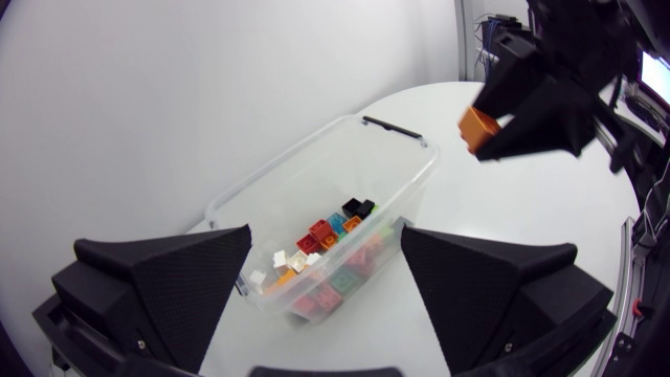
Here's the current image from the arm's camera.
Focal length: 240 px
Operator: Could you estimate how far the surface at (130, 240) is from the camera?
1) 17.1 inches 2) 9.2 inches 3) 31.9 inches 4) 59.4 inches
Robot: 1
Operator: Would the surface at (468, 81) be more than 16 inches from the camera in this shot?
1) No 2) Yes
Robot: 2
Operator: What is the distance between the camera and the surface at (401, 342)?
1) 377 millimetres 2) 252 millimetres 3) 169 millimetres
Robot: 2
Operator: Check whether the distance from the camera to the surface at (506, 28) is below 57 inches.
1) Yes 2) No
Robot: 1
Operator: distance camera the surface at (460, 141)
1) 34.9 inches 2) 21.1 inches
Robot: 2
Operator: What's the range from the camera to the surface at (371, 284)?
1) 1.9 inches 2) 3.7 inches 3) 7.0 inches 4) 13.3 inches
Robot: 4
